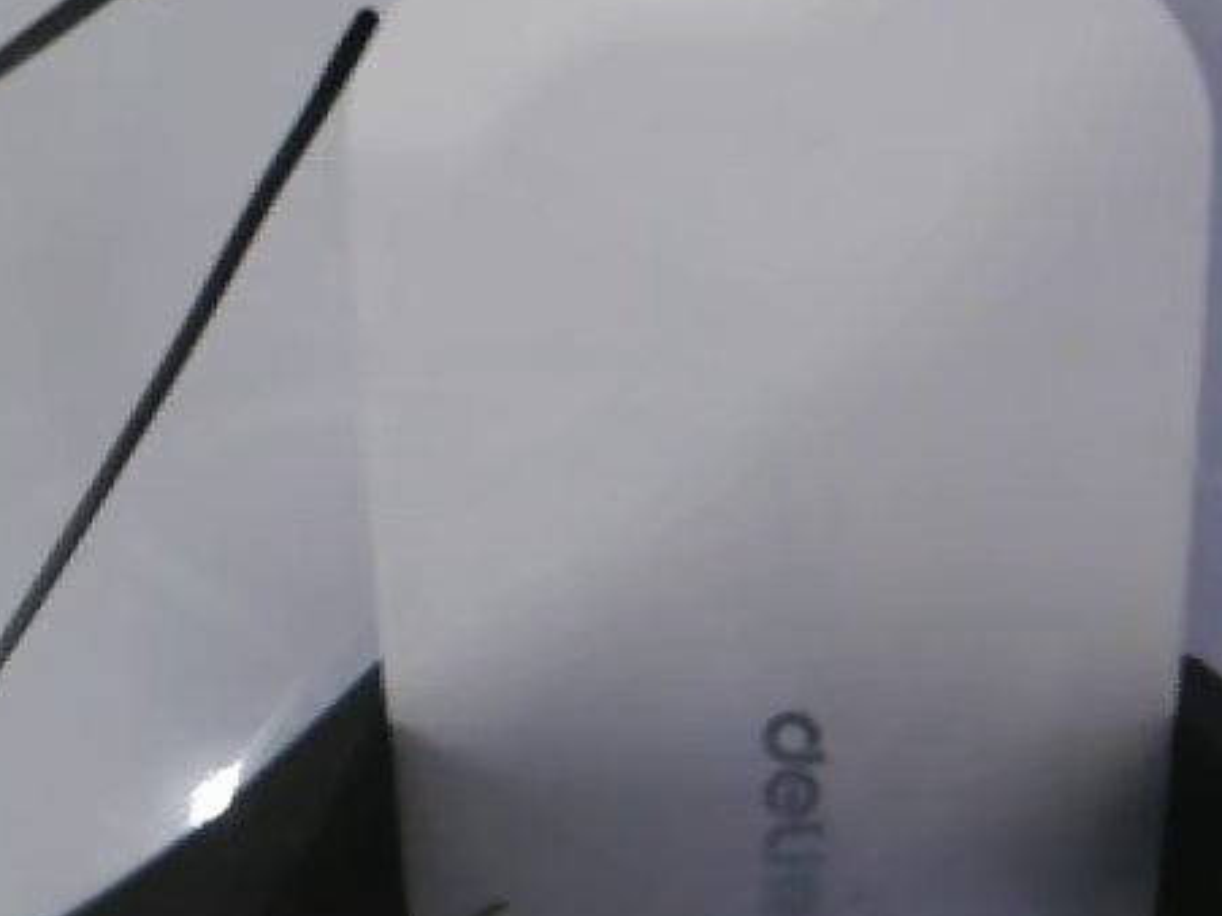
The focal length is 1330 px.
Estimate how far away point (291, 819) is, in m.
0.087
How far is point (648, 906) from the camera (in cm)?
10.6
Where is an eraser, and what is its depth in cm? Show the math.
Position in the image: (776, 342)
Endpoints: (375, 539), (1188, 539)
Apparent span = 1188 - 375 = 813 px
True span ≈ 6.0 cm
Distance = focal length × true span / apparent span = 1330 × 6.0 / 813 = 9.8 cm
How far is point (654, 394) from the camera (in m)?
0.096
